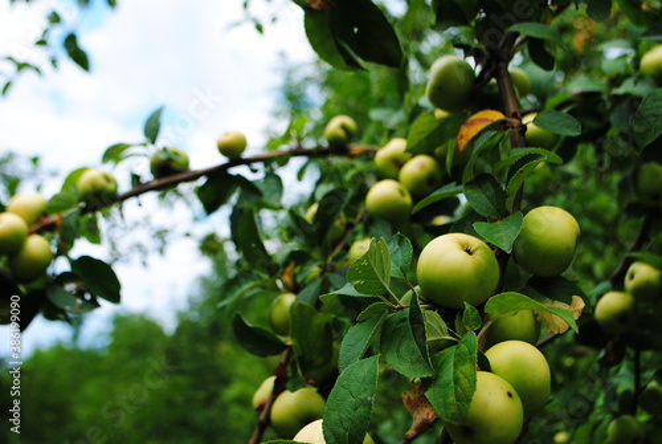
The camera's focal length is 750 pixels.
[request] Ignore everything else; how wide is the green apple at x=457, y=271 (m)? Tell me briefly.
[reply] About 0.058 m.
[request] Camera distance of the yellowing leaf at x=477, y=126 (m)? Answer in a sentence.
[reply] It's 0.626 m away.
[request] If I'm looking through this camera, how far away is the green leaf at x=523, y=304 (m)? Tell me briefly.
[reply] About 0.485 m from the camera.
